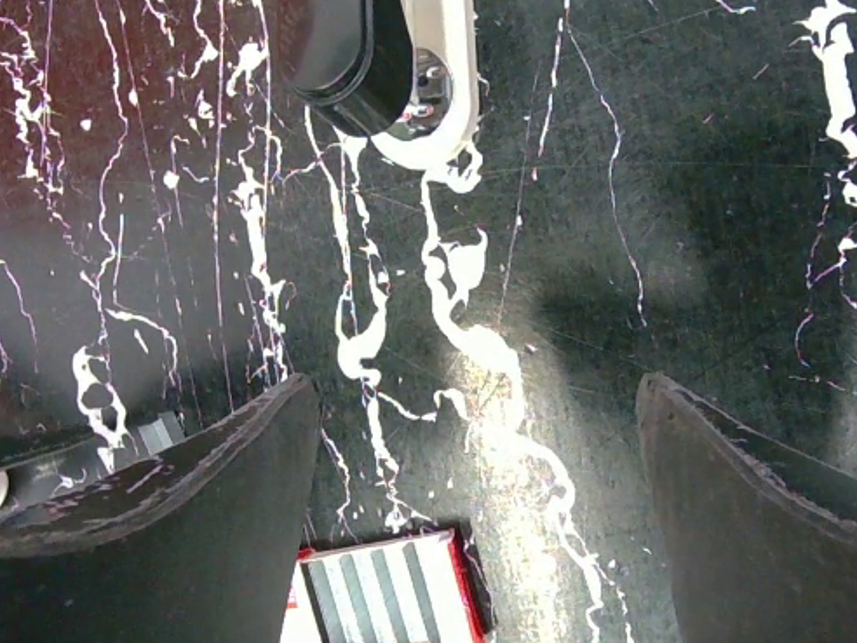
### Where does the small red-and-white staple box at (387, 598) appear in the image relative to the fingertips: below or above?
The small red-and-white staple box at (387, 598) appears below the fingertips in the image.

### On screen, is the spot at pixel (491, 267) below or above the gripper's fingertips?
The spot at pixel (491, 267) appears above the gripper's fingertips in the photo.

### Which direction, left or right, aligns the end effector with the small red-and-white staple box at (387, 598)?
The answer is left.

